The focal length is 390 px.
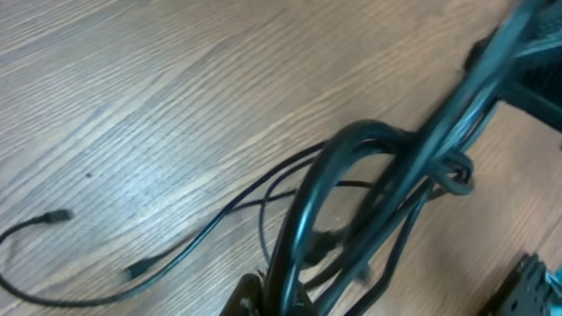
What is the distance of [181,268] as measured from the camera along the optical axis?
1.336ft

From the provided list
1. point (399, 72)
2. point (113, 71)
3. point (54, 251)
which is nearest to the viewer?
point (54, 251)

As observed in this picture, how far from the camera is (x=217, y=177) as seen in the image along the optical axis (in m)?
0.442

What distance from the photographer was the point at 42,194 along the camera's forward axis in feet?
1.236

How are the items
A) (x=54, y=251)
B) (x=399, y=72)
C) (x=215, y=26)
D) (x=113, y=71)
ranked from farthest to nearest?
(x=399, y=72), (x=215, y=26), (x=113, y=71), (x=54, y=251)

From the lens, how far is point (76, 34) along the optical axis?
0.421 metres

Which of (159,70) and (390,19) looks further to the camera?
(390,19)

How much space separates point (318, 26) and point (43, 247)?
42.0 centimetres

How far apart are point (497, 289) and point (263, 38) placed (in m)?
0.474

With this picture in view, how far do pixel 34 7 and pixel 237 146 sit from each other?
0.265 m

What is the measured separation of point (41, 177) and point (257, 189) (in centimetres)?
22.2

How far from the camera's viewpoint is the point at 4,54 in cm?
39.1

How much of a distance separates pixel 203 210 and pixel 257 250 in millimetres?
76

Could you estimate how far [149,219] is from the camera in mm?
407

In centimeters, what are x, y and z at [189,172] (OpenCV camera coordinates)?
(-10.1, 1.7, 43.2)

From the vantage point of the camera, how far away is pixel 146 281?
39.3cm

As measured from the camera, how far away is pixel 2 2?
40.2 centimetres

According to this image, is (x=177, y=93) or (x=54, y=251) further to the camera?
(x=177, y=93)

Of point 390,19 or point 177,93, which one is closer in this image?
point 177,93

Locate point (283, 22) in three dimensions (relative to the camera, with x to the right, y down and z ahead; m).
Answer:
(0.003, -0.181, 0.518)

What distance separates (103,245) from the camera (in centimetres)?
38.6

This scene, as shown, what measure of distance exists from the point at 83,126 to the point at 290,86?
0.246 metres

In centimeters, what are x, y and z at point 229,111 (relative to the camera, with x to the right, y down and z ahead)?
(-6.1, -5.5, 46.3)
